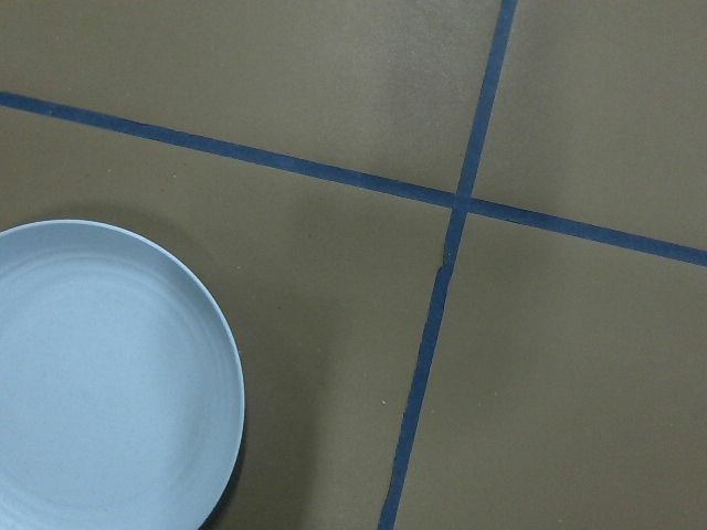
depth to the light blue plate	13.3 in
